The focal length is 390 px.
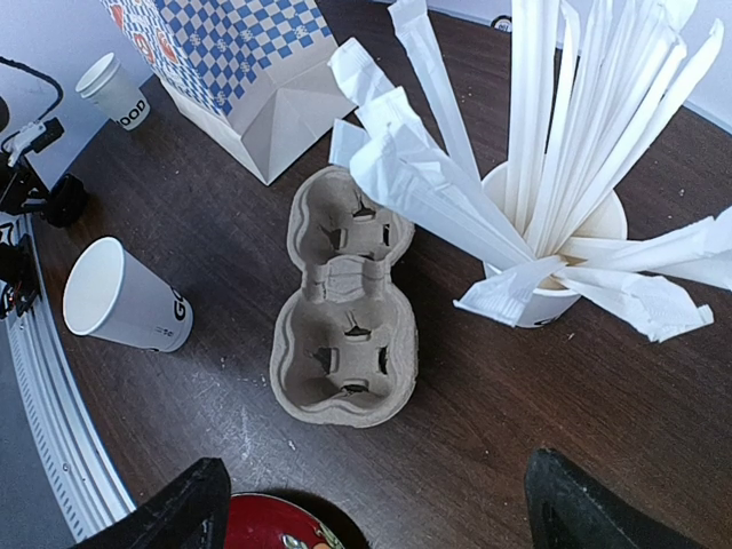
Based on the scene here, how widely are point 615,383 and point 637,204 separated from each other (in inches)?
6.40

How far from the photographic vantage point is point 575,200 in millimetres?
190

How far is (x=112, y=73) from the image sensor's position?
46.8cm

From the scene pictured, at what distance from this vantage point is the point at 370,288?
0.281 meters

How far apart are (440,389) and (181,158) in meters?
0.444

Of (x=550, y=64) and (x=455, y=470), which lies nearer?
(x=550, y=64)

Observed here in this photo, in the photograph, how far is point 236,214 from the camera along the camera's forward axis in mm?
401

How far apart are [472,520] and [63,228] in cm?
70.6

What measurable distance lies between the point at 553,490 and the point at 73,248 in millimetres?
651

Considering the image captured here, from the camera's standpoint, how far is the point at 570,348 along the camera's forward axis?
0.262 m

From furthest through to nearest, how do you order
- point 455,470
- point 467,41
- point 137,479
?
1. point 467,41
2. point 137,479
3. point 455,470

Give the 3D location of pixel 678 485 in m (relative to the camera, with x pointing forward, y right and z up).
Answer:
(0.194, 0.227, -0.158)

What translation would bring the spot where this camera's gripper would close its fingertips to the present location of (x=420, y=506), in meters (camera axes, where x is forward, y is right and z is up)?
(0.152, 0.033, -0.114)

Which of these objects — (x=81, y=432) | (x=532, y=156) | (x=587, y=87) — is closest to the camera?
(x=587, y=87)

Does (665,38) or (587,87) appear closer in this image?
(665,38)

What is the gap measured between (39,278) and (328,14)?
65.6 cm

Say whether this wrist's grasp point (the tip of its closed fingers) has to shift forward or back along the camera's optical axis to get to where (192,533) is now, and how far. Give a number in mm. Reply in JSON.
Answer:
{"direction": "back", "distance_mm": 19}

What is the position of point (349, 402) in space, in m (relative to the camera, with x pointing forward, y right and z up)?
(0.249, -0.015, -0.087)

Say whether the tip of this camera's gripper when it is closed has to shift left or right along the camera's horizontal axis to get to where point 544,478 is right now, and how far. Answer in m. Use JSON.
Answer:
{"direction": "right", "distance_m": 0.042}

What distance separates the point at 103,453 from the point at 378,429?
31.4 centimetres

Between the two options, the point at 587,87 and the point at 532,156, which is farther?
the point at 532,156

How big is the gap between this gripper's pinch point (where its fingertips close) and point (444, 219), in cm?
7.8

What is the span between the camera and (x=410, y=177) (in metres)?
0.101

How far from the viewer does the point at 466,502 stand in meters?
0.237

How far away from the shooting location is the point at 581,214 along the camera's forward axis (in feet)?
0.635

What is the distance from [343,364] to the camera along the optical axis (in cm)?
30.0

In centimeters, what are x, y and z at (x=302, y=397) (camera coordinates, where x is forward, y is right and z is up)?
(26.6, -5.0, -9.0)
